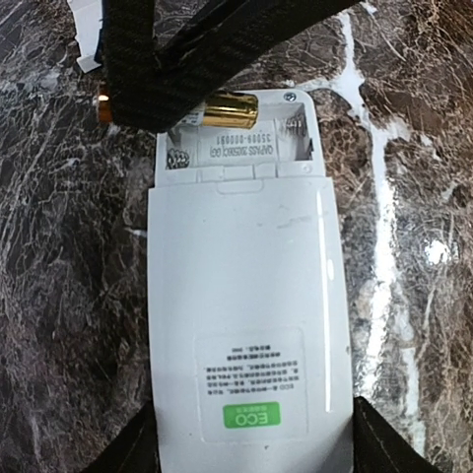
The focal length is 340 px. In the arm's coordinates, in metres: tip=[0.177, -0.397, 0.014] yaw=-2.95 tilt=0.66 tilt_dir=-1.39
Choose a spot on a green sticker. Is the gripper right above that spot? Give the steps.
Green sticker: pixel (241, 416)
Spot straight below the gripper: (257, 416)
Gap right in the image ≈ -0.004 m
Gap up in the image ≈ 0.005 m
Image right, in the arm's axes = (cos(yaw), sin(yaw)) = (cos(-2.95), sin(-2.95)) = (-0.982, -0.190)
Image up, in the arm's axes = (-sin(yaw), cos(yaw)) = (0.190, -0.982)
Move = gap right × image right + gap up × image up = -0.004 × (-0.982, -0.190) + 0.005 × (0.190, -0.982) = (0.005, -0.004) m
Goal = tip + move = (0.177, -0.397) + (0.005, -0.004) = (0.182, -0.401) m
Length of the move = √(0.005² + (-0.004)²) = 0.006 m
Lined up (within 0.02 m)? 0.006 < 0.02, so yes
